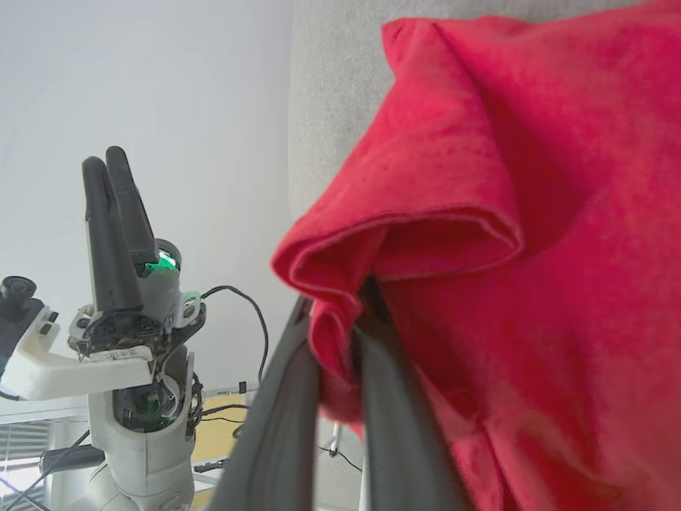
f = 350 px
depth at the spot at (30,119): 530 mm
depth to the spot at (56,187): 567 mm
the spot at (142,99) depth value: 565 mm
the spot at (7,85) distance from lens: 508 mm
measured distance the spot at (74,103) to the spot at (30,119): 73 mm
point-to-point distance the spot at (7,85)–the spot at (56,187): 166 mm
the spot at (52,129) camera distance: 544 mm
